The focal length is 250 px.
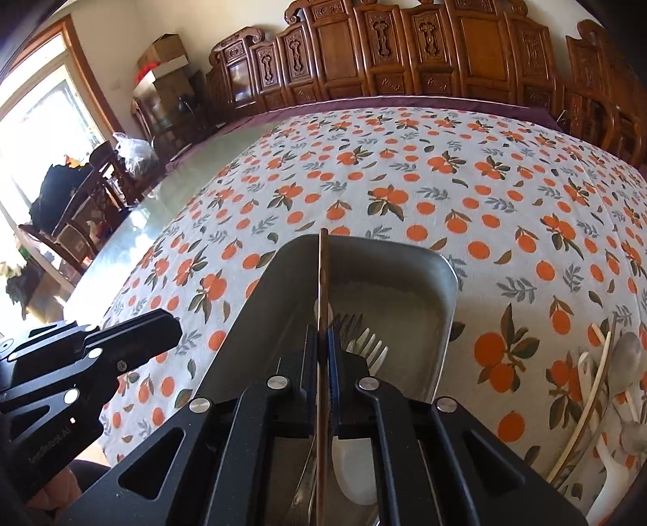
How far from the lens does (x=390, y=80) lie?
87.2 centimetres

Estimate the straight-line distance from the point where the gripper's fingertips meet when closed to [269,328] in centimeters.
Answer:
6.2

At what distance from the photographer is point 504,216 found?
0.203 metres

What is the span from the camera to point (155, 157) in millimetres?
1316

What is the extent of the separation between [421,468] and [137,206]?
33.63 inches

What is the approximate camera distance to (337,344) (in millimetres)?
104

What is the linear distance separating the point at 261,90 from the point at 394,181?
1457mm

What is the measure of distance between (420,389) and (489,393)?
5.0 centimetres

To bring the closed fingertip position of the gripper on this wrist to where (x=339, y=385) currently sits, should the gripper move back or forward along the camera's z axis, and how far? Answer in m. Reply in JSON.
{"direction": "back", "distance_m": 0.048}

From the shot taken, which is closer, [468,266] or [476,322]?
[476,322]

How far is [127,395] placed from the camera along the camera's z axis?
0.196m

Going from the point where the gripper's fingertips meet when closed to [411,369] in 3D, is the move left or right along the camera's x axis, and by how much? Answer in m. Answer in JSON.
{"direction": "right", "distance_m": 0.059}

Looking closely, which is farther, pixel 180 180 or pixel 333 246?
pixel 180 180

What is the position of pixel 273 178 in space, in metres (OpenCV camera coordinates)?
(-0.078, -0.152, 0.373)

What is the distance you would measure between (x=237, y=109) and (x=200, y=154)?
1054 mm

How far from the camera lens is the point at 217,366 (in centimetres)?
13.6

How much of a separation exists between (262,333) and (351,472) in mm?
112

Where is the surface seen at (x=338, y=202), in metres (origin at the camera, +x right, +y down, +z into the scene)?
(0.019, -0.083, 0.284)

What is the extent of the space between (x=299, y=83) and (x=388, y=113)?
0.992 meters

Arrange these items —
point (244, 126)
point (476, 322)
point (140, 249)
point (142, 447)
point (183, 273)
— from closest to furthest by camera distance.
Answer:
point (142, 447) < point (476, 322) < point (183, 273) < point (140, 249) < point (244, 126)

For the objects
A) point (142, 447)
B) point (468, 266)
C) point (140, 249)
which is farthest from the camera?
point (140, 249)

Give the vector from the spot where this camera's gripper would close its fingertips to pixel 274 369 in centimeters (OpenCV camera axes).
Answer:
(-3.8, 3.7, 4.9)

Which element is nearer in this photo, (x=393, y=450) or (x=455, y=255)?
(x=393, y=450)

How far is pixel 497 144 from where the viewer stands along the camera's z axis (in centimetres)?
28.5

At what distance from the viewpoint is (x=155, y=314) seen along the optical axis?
0.108 metres

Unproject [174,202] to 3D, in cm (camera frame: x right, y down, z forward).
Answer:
(-33.4, -16.0, 47.5)

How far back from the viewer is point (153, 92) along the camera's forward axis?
1.106 meters
